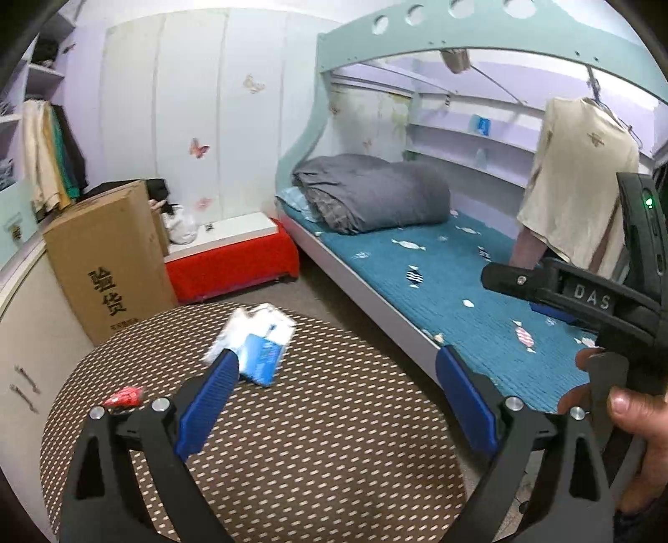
- Report the depth value at point (283, 74). Report lengths in m. Reply in plain English.
- Maybe 1.22 m.
- What distance separates point (322, 291) from the camera? Report lengths in m. Reply in plain English.
- 1.61 m or so.
- I'd like to know the distance between point (444, 294) and point (373, 325). Report lengths in m. Reply in plain English.
- Just about 0.54 m.
- Estimate how far from the lens point (240, 187) is. Report lengths in m. Reply in plain English.
- Roughly 1.51 m.
- what depth is point (373, 325) at
Report lengths in m. Reply in plain English.
- I'd estimate 1.38 m.
- So how far away from us is point (363, 405) in this picture? Report lengths in m. Reply in plain English.
- Around 0.27 m.
- Looking from the camera, how much further away is point (444, 294) than point (444, 337)? Report lengths in m. Reply in plain English.
- 0.19 m more distance.
